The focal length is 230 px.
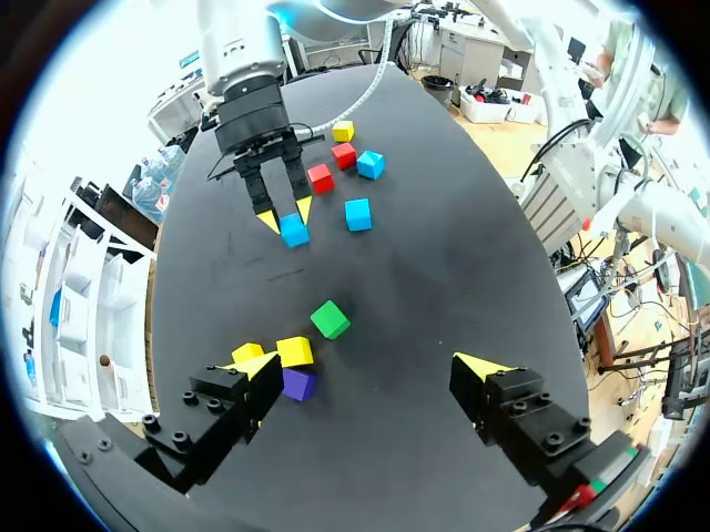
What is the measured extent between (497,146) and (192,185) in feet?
6.122

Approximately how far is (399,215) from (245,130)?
0.225 metres

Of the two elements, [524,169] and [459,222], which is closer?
[459,222]

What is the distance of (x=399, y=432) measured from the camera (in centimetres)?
21.7

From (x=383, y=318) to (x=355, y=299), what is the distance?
41 mm

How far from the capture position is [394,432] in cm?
21.8

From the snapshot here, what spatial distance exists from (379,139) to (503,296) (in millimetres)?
338

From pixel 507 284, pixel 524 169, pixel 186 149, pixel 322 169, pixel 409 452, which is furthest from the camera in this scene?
pixel 186 149

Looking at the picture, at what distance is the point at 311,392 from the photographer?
23.8cm

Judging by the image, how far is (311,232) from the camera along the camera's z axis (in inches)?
12.67

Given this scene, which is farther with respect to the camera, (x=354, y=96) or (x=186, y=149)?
(x=186, y=149)

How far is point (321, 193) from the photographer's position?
1.130 ft

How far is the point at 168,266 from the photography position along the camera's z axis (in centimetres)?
33.6

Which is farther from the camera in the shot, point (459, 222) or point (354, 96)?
point (354, 96)

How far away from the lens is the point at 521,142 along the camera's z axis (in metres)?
1.400

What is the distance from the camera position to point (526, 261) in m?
0.273

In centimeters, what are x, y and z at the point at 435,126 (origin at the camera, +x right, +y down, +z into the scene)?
(13.9, -28.8, 38.7)

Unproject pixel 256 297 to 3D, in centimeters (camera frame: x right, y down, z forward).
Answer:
(-14.9, 3.6, 29.4)

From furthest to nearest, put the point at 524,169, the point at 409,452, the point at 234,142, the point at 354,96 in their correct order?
the point at 524,169 > the point at 354,96 > the point at 409,452 > the point at 234,142

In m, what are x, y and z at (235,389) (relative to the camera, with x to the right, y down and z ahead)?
(-0.043, 0.039, 0.062)

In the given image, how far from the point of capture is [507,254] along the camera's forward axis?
0.919 feet

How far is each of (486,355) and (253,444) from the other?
1.053ft

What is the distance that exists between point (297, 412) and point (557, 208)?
2.314ft
